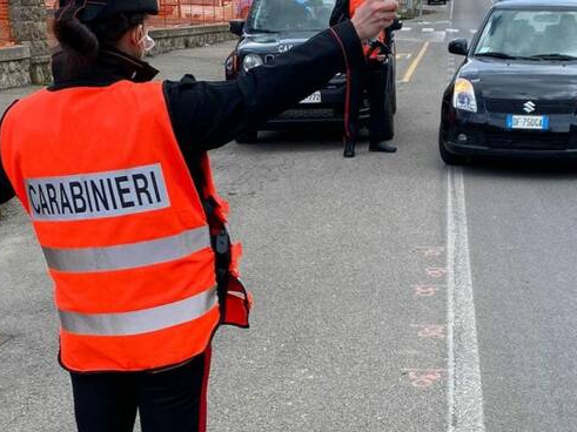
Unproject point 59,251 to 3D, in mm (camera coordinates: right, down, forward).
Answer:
(-576, 90, 2240)

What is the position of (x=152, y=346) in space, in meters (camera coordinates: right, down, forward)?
(-0.33, 0.32, 2.19)

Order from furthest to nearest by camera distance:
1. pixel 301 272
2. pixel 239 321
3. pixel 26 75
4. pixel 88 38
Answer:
pixel 26 75 → pixel 301 272 → pixel 239 321 → pixel 88 38

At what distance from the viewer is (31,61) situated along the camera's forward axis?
16.8 metres

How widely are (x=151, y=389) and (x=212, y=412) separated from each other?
5.94ft

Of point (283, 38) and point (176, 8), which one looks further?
point (176, 8)

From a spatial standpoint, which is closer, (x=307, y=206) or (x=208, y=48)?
(x=307, y=206)

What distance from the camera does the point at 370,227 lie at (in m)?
7.16

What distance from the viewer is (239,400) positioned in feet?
13.5

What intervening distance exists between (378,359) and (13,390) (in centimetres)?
180

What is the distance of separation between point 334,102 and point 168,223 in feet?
27.8

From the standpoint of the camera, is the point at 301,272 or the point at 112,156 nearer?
the point at 112,156

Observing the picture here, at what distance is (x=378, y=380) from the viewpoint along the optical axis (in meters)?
4.30

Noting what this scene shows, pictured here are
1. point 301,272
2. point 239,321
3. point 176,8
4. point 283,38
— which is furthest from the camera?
point 176,8

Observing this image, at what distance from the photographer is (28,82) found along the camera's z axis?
55.0ft

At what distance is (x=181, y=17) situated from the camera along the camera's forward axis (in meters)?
28.0

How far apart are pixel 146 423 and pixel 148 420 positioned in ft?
0.04

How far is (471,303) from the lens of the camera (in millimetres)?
5313

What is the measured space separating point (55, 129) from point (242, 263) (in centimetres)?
419

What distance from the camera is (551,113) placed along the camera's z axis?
8.48 metres

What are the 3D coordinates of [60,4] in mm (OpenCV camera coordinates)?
(-557, -518, 2178)

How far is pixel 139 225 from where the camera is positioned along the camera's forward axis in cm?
213

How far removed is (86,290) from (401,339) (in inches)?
112
